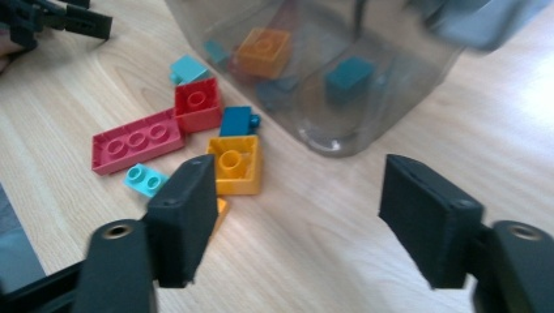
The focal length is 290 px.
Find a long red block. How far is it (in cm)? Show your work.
Location: (126, 146)
Endpoints: (92, 158), (178, 127)
Size in pixels = √((178 − 92)² + (158 − 127)²) = 91 px
Real size ≈ 6.3 cm
Depth = focal length × real size / size in pixels = 290 × 6.3 / 91 = 20.1 cm
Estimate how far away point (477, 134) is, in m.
0.180
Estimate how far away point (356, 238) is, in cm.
15.7
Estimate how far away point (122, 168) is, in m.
0.199
